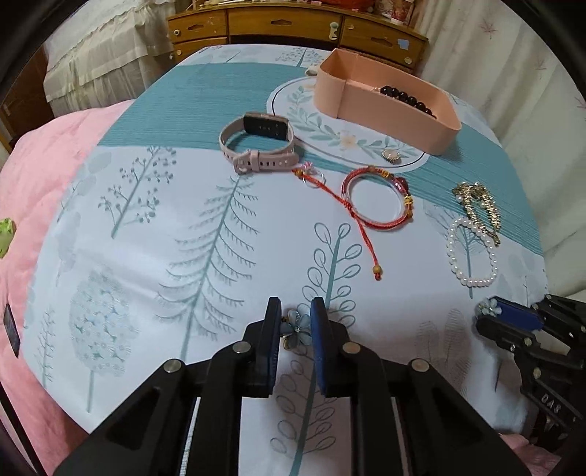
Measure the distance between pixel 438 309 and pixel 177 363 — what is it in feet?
0.562

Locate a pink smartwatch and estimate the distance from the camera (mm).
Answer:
(256,143), 193 mm

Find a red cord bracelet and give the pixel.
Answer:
[377,197]

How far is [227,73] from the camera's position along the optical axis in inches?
10.14

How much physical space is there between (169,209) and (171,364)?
136 millimetres

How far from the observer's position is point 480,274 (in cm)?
15.5

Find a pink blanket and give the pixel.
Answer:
(44,182)

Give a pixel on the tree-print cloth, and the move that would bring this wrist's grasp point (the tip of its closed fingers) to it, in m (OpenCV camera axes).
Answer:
[182, 219], offset (-0.083, -0.057, 0.028)

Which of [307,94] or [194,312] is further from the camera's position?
[307,94]

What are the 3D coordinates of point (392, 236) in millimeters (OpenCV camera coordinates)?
(78, -9, 162)

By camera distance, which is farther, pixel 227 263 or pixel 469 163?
pixel 469 163

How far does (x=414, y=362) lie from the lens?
6.5 centimetres

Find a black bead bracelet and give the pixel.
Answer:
(407, 98)

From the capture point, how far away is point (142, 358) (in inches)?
4.62

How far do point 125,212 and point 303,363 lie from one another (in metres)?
0.188

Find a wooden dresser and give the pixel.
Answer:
[293,26]

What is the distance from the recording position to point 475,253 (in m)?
0.163

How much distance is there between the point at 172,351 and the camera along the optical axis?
122 mm

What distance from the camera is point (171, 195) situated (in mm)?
166

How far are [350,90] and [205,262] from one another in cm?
20.6

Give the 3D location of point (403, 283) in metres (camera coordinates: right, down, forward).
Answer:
(0.081, 0.026, 0.148)

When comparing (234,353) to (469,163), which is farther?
(469,163)

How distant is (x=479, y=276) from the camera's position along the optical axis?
0.505 feet
